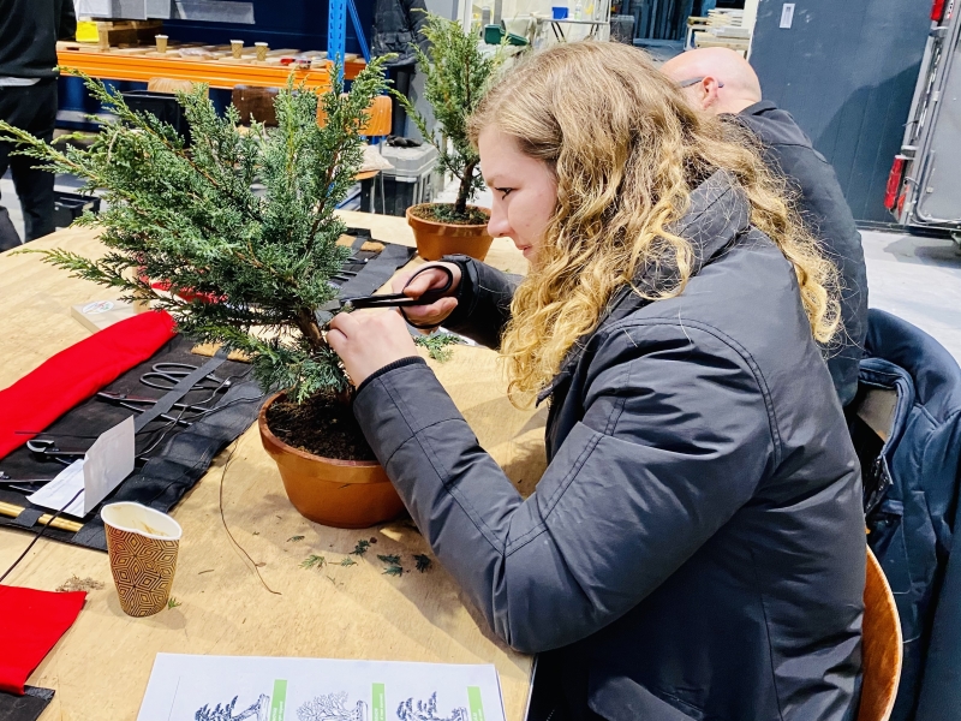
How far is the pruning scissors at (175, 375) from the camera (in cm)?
151.8
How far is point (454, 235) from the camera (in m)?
2.256
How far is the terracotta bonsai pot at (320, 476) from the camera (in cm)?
107.3
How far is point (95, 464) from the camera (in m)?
1.108
